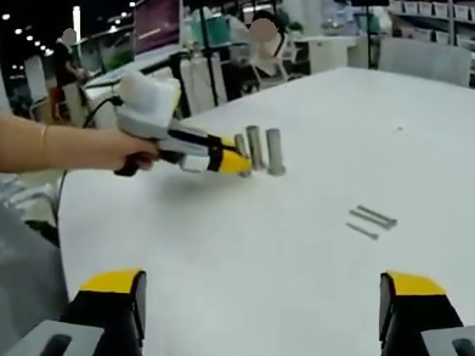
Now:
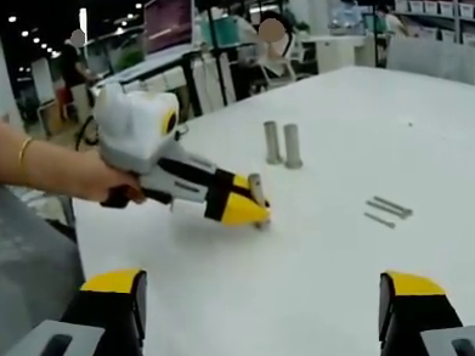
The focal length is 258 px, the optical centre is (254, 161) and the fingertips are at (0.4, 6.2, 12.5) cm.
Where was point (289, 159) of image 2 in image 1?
[272, 165]
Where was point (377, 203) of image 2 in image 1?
[360, 213]
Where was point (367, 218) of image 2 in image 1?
[350, 229]
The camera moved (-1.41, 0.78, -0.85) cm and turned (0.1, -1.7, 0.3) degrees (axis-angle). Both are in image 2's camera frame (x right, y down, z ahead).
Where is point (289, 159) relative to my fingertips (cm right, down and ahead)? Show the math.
Match in image 1: (272, 165)
Lens distortion: small
With the camera's turn undone = (272, 165) rotated by (-0.1, 1.7, -0.3) degrees = (280, 165)
Shift in x = 280 − 289 = -9 px, too small to triangulate
Depth ≈ 37.5 cm
Right of the camera = (x − centre x) × depth ÷ focal length = (289 − 254) × 37.5 ÷ 258 = 5.1 cm
Down from the camera = (y − centre y) × depth ÷ focal length = (159 − 161) × 37.5 ÷ 258 = -0.3 cm
From the fingertips = (right, down, depth) − fingertips = (5.1, -0.3, 37.5) − (0.4, 6.2, 12.5) = (4.7, -6.5, 25.0) cm
Is that point where the fingertips would close? no
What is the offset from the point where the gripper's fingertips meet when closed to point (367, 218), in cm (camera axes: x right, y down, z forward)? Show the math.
Match in image 1: (350, 229)
Lens distortion: too large to triangulate
Depth ≈ 26.0 cm
Right of the camera ≈ 12.4 cm
Down from the camera ≈ 6.3 cm
From the fingertips = (right, down, depth) − fingertips = (12.4, 6.3, 26.0) − (0.4, 6.2, 12.5) = (12.0, 0.1, 13.5) cm
Is that point where the fingertips would close? no
